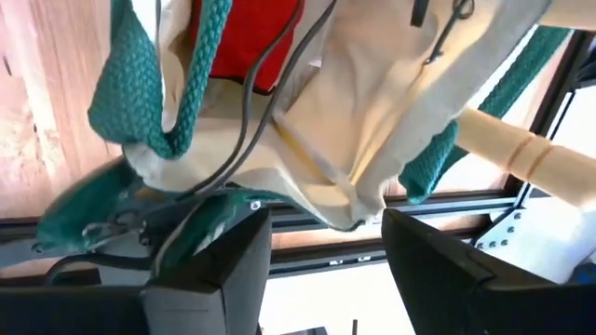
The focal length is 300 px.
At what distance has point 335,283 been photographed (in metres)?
0.346

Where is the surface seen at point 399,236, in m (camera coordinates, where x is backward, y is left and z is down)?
(-0.090, -0.029, 0.021)

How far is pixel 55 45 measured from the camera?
18.0cm

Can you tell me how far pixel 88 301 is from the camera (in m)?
0.034

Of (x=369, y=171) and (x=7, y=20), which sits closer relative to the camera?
(x=369, y=171)

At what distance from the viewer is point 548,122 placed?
0.321 m

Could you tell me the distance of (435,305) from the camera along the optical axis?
73mm

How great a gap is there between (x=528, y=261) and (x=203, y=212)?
492mm

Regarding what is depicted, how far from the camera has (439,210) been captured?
1.071ft

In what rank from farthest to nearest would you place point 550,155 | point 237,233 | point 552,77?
point 552,77 > point 550,155 > point 237,233

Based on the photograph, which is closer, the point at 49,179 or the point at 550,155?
the point at 550,155

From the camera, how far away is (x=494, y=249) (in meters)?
0.378

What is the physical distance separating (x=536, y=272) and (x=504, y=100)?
16.59 inches

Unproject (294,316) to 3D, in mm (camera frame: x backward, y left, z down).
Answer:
(-355, 11, 177)

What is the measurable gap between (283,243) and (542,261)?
15.68 inches

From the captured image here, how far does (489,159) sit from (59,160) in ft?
0.859

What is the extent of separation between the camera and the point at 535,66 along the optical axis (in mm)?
152
